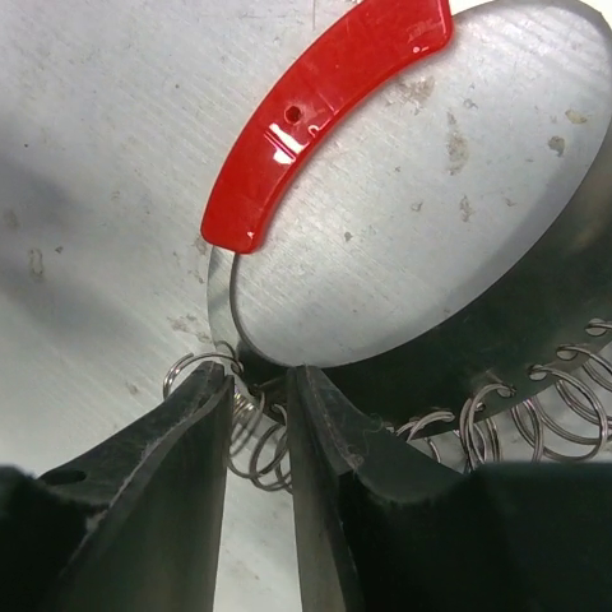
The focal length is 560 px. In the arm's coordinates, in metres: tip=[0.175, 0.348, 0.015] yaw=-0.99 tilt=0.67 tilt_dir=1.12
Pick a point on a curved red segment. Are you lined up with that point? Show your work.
Curved red segment: pixel (390, 32)
Where the gripper would land if lowered vertically: (271, 359)
Error right in the picture ≈ 0.029 m
Error up in the picture ≈ 0.083 m
Picture right, in the arm's axes = (cos(yaw), sin(yaw)) = (cos(-0.99), sin(-0.99)) = (0.549, -0.836)
Picture up, in the arm's axes = (-sin(yaw), cos(yaw)) = (0.836, 0.549)
Move = error right × picture right + error up × picture up = 0.029 × (0.549, -0.836) + 0.083 × (0.836, 0.549) = (0.085, 0.021) m
Goal = tip + move = (0.175, 0.348) + (0.085, 0.021) = (0.260, 0.369) m
Length of the move = √(0.085² + 0.021²) = 0.088 m
Lined up (within 0.02 m)? 0.088 ≥ 0.02, so no
